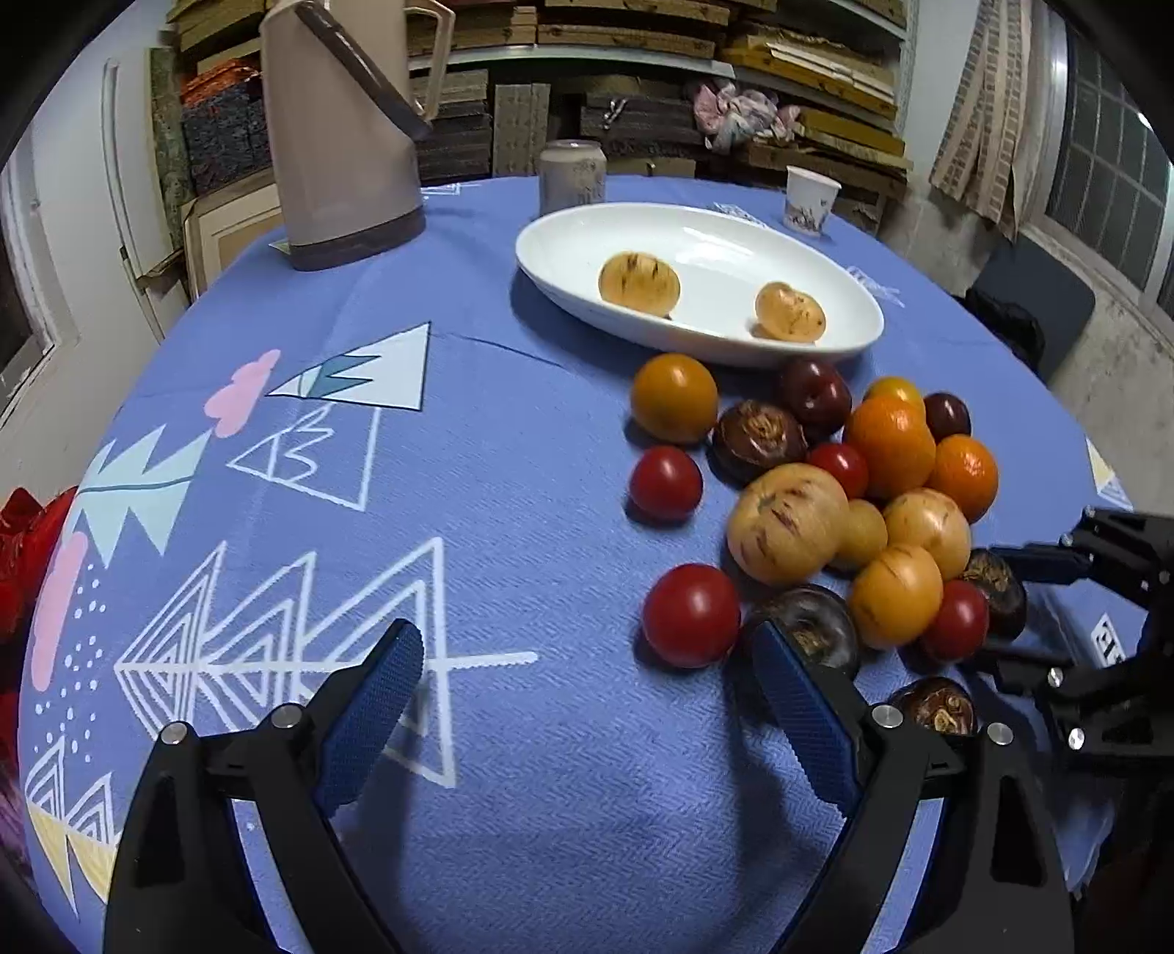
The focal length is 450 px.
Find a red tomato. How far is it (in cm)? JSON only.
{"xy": [692, 615], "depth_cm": 12.1}
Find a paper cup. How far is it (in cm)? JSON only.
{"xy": [811, 200], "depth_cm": 41.8}
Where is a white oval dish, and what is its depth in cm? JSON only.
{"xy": [734, 243], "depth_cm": 34.5}
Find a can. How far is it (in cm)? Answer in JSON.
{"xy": [573, 177], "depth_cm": 34.0}
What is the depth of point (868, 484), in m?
0.168
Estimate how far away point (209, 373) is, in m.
0.234
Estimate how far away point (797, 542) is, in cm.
12.8
